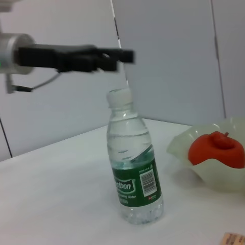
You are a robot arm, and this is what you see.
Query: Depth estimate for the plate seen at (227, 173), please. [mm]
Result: 410
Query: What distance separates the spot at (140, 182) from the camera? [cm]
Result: 38.9
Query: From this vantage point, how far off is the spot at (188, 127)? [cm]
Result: 79.1
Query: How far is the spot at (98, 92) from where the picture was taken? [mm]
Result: 974
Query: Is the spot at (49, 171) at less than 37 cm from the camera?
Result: No.
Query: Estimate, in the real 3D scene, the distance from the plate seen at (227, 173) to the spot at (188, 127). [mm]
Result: 386
